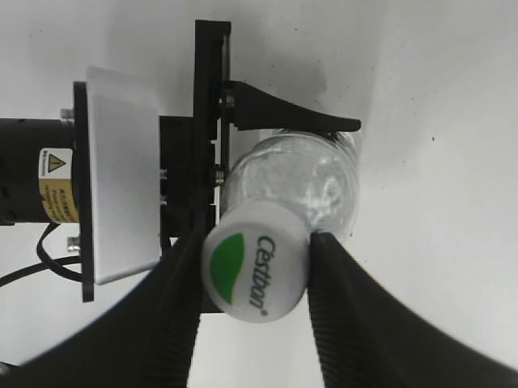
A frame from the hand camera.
To pick up the cap, how wide is it across, in centimeters? Answer in a sentence.
=> In reality, the cap is 3.0cm wide.
Find the distance between the bottle shoulder and the camera. (Unit: centimeters) Answer in a sentence.
=> Measured from the camera, the bottle shoulder is 16.8cm away.
From the camera, how far is the cap, in centimeters? Answer in a sentence.
=> In camera coordinates, the cap has a depth of 10.8cm.
